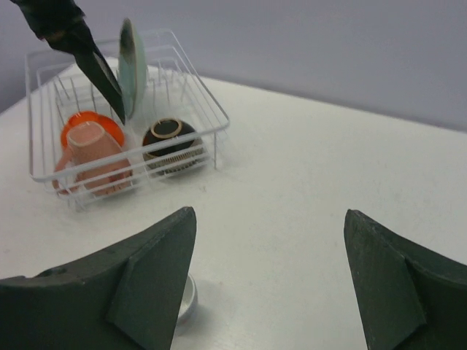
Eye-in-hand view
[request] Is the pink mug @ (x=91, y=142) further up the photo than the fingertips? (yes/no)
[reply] Yes
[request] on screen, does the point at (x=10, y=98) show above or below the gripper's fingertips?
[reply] Above
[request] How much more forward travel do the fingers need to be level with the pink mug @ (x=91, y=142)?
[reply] 25.8 cm
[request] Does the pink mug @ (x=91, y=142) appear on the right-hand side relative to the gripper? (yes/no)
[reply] No
